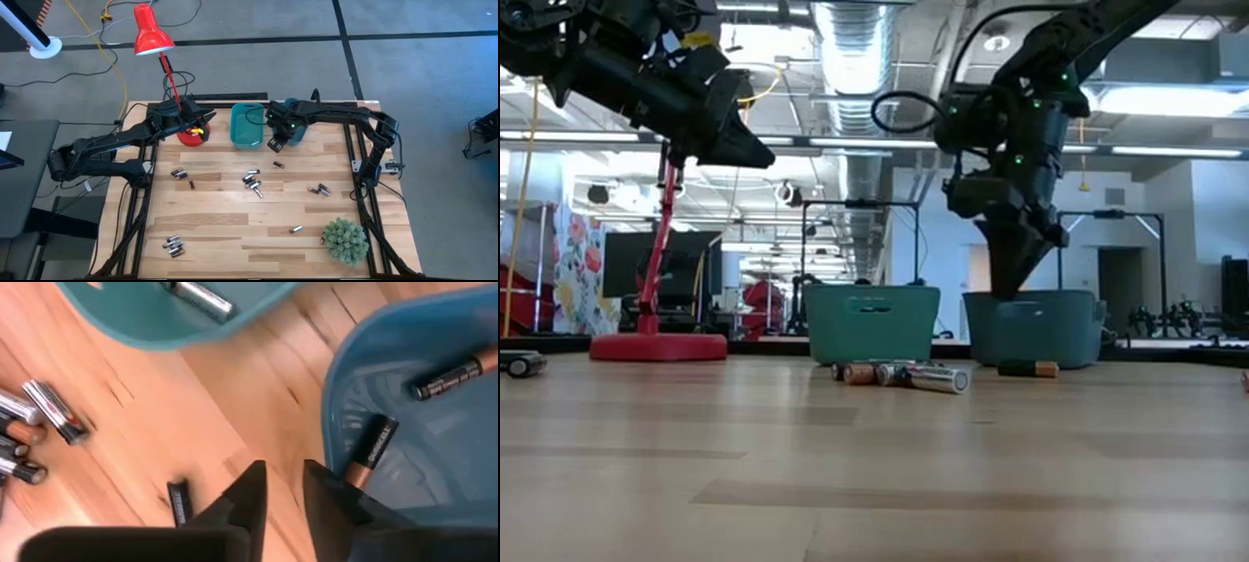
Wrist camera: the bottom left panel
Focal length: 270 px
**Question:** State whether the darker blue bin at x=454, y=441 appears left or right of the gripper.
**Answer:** Should be right.

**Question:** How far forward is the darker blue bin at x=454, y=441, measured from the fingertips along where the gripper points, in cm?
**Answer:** 5.6 centimetres or so.

